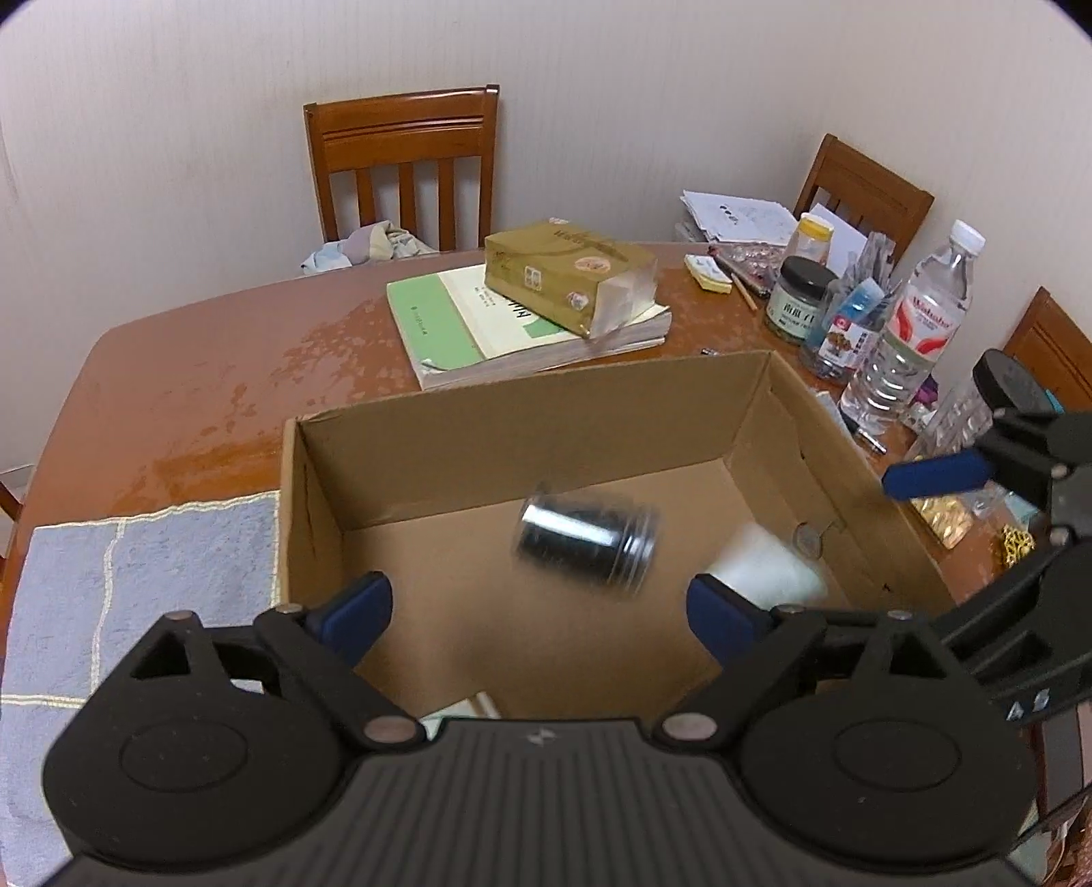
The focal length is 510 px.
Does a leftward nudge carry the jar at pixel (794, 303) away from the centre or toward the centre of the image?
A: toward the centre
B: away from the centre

A

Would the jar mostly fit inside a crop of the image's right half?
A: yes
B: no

A

